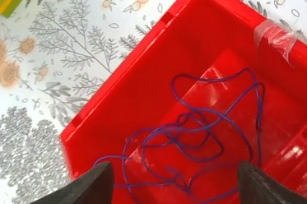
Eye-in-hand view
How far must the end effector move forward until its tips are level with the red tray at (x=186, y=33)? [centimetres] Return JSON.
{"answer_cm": 10.6}
